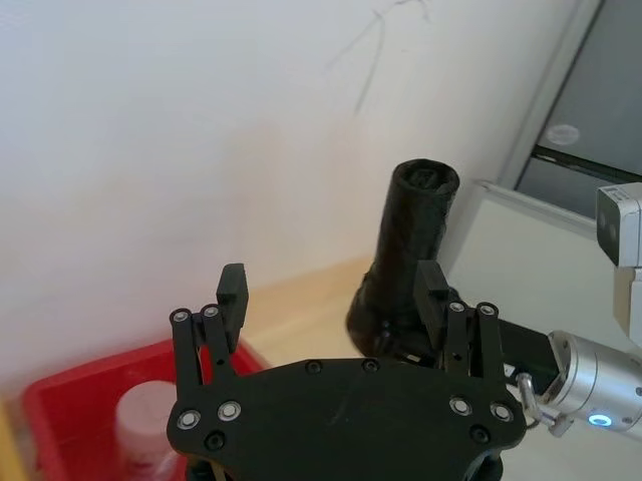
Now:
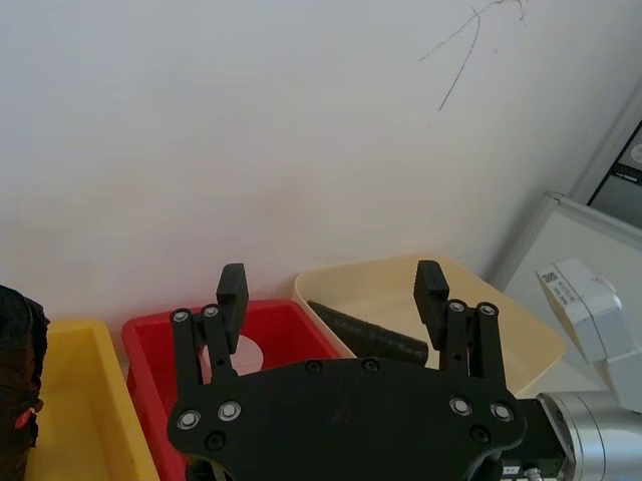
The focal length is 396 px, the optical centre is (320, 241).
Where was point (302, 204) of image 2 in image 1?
[220, 228]
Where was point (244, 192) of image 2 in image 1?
[149, 225]
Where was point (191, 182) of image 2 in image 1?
[81, 223]
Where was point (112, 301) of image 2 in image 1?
[2, 367]
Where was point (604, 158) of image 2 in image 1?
[525, 142]
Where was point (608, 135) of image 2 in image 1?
[525, 121]
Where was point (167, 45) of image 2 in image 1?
[18, 74]
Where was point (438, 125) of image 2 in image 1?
[357, 129]
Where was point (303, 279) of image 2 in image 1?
hidden
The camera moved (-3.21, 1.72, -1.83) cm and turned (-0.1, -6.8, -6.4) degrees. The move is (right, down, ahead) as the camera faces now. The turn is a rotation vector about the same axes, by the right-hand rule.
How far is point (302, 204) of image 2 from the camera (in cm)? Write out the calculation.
Same point in image 1: (220, 228)
Lens distortion: small
Without the rotation = (220, 228) rotated by (0.1, 6.8, 6.4) degrees = (271, 219)
Shift in x = 271 - 302 = -31 px
Pixels from centre = 271 - 320 = -49 px
Depth = (focal length * move right - pixels from centre * move ahead) / shift = (396 * (-3.21) - (-49) * (-1.83)) / (-31) = (-1271.16 - 89.67) / (-31) = -1360.83 / (-31) = 43.9 cm
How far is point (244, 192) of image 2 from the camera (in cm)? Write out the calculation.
Same point in image 1: (149, 225)
Lens distortion: small
Without the rotation = (149, 225) rotated by (0.1, 6.8, 6.4) degrees = (205, 209)
Shift in x = 205 - 244 = -39 px
Pixels from centre = 205 - 320 = -115 px
Depth = (focal length * move right - pixels from centre * move ahead) / shift = (396 * (-3.21) - (-115) * (-1.83)) / (-39) = (-1271.16 - 210.45) / (-39) = -1481.61 / (-39) = 38.0 cm
